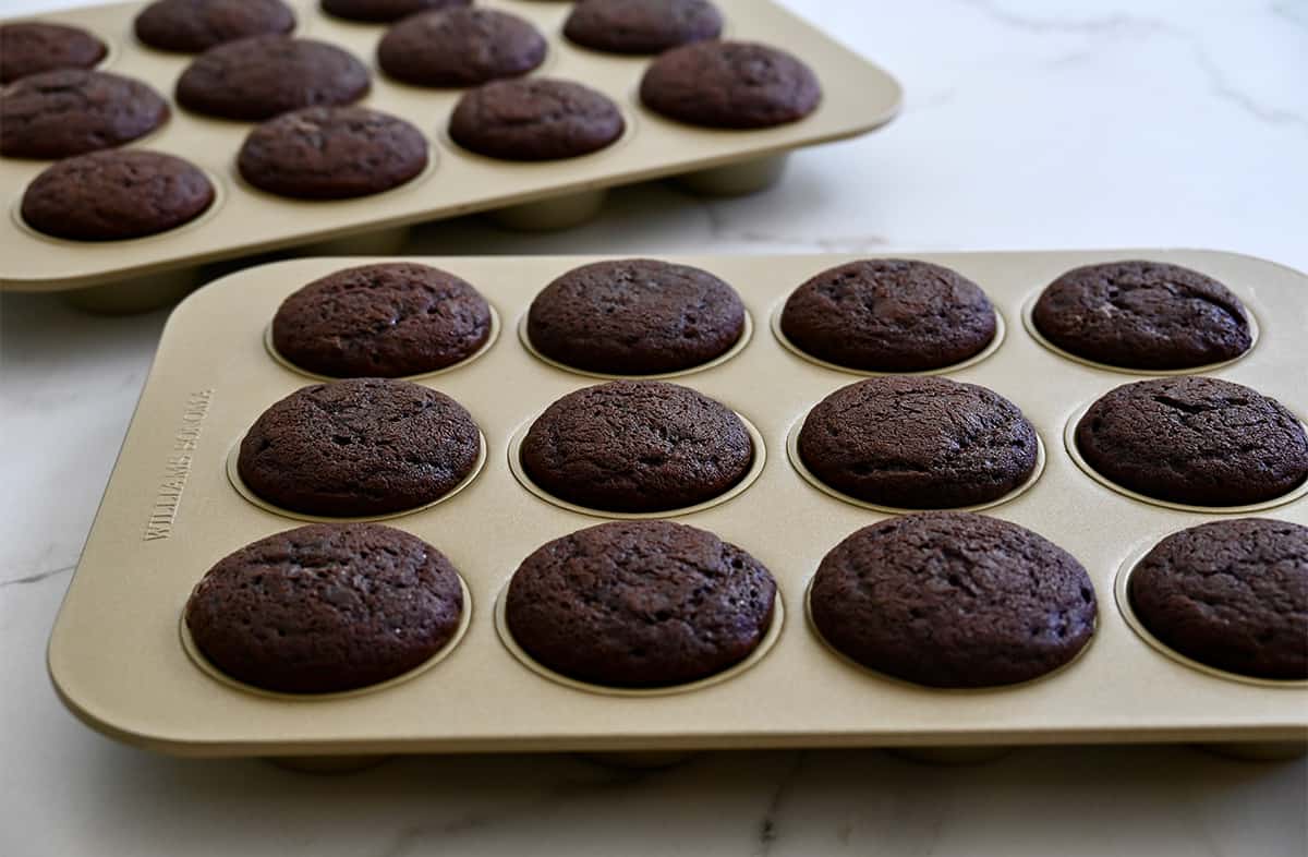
Check if the baked chocolate cupcake at (953, 601) is closer to camera than point (1278, 311). Answer in JSON. Answer: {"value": true}
How much distance separates the camera from point (701, 670)? Measure in metres. Answer in JSON. Answer: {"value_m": 0.529}
What distance is point (149, 465) from the camera at? Measure in metres. Answer in JSON. Answer: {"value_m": 0.604}
